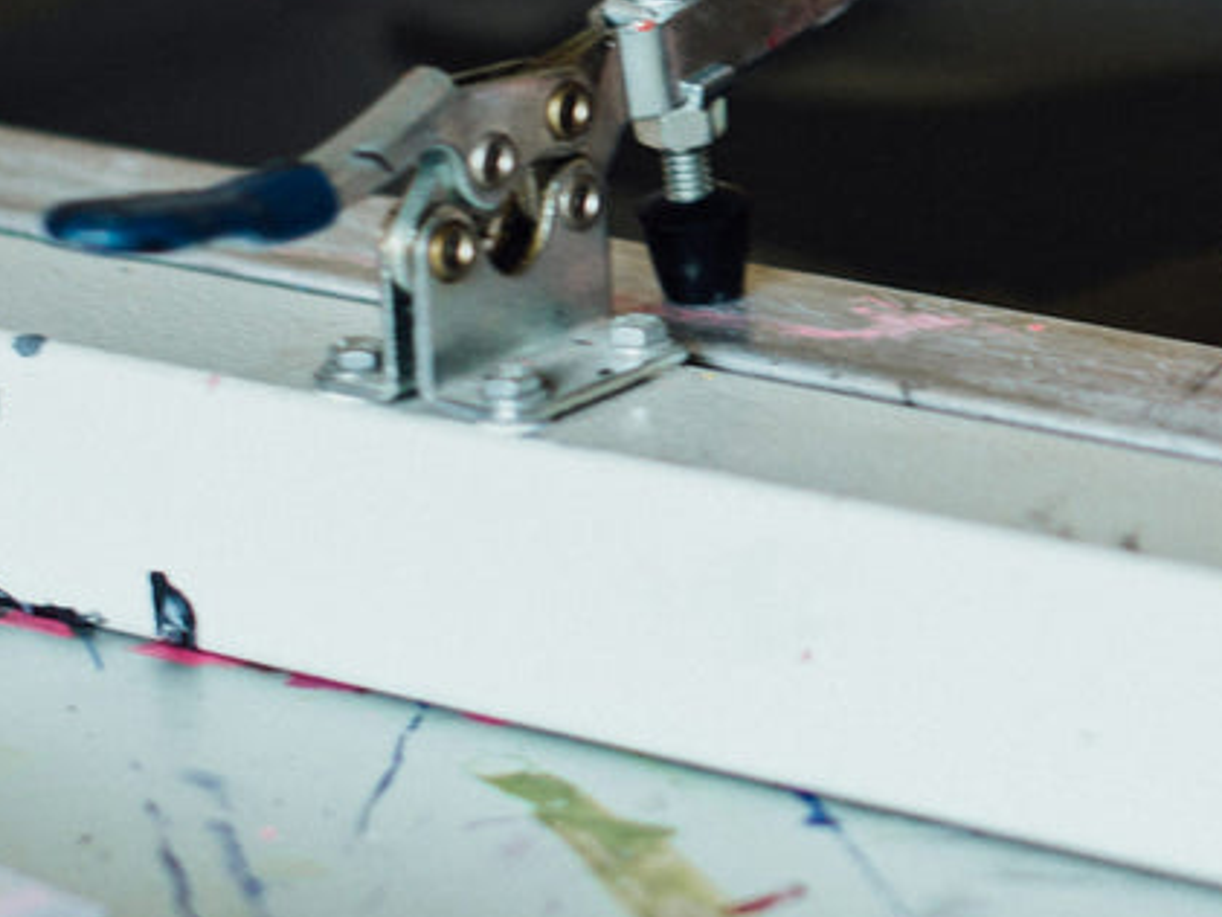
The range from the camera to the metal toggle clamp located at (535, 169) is 905 millimeters.
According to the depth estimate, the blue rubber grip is 848 millimeters from the camera.
